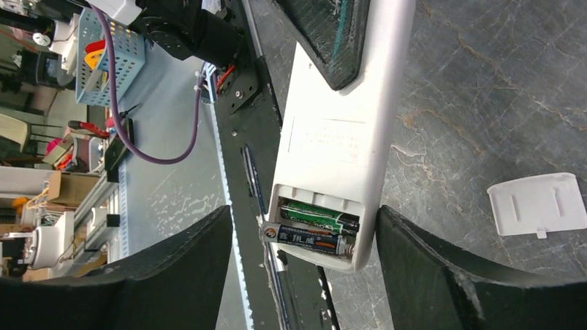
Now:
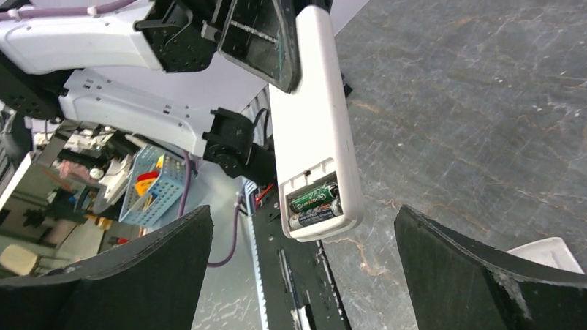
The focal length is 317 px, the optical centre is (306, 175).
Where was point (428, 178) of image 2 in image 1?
[420, 73]
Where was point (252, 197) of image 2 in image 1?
[214, 80]
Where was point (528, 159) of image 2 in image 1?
[562, 54]
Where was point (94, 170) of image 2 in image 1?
[37, 36]
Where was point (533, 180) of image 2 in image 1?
[560, 87]
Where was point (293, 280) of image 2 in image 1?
[258, 183]
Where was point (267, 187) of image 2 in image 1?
[227, 69]
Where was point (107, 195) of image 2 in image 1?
[65, 66]
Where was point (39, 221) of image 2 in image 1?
[17, 86]
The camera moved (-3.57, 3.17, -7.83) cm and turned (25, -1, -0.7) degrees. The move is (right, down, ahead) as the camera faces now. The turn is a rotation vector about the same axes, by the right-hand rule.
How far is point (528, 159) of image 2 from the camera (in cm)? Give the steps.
Same point in image 1: (562, 54)
Lens distortion: small
Without the rotation = (562, 54) rotated by (-25, 1, 0.7) degrees = (555, 200)
Disparity in y = 200 - 159 = 41 px
Pixels from centre = 200 - 175 = 25 px
Depth = (focal length · move down - pixels from centre · move ahead) / disparity = (317 · 3.17 - 25 · (-7.83)) / 41 = (1004.89 - (-195.75)) / 41 = 1200.64 / 41 = 29.3 cm
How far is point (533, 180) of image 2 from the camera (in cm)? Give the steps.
Same point in image 1: (560, 87)
Lens distortion: small
Without the rotation = (560, 87) rotated by (-25, 1, 0.7) degrees = (564, 231)
Disparity in y = 231 - 180 = 51 px
Pixels from centre = 231 - 175 = 56 px
Depth = (focal length · move down - pixels from centre · move ahead) / disparity = (317 · 3.17 - 56 · (-7.83)) / 51 = (1004.89 - (-438.48)) / 51 = 1443.37 / 51 = 28.3 cm
